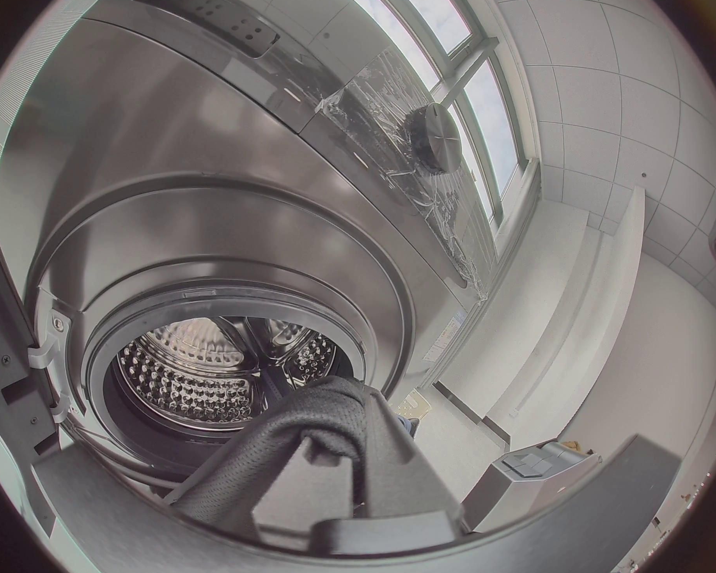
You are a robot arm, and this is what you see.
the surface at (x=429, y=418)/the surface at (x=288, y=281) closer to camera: surface at (x=288, y=281)
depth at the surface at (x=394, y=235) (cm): 16.7
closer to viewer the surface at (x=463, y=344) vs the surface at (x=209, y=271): surface at (x=209, y=271)
